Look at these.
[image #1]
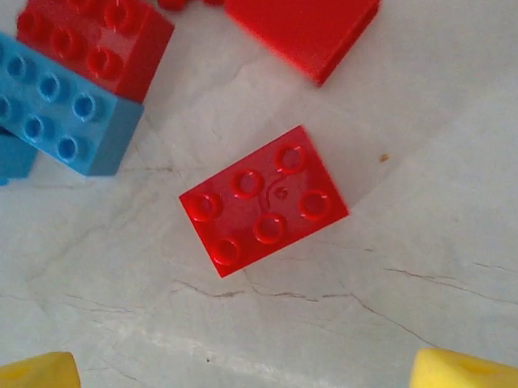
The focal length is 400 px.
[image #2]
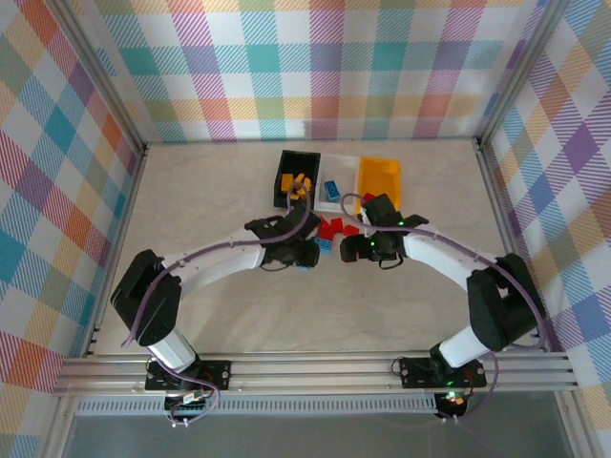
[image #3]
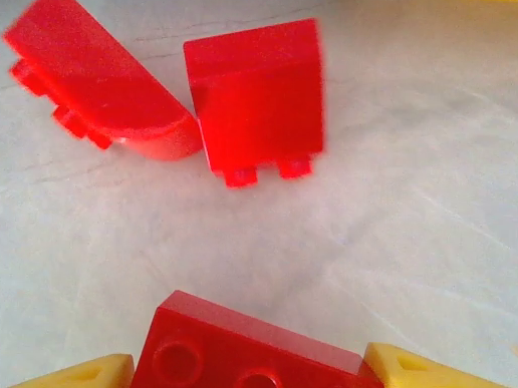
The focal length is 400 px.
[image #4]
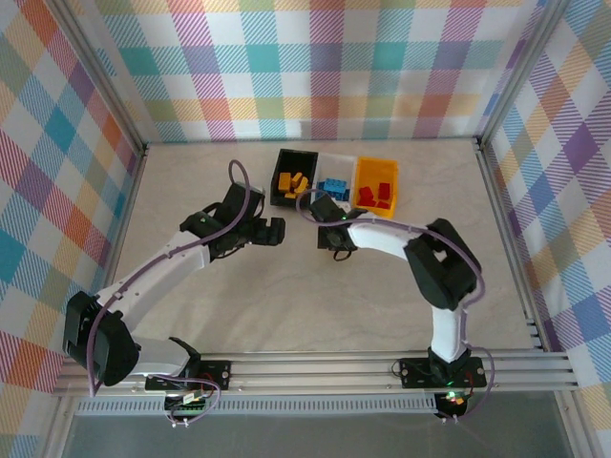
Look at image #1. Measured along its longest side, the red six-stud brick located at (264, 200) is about forty-seven millimetres.
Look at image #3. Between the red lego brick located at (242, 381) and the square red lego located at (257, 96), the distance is sixty-two millimetres.
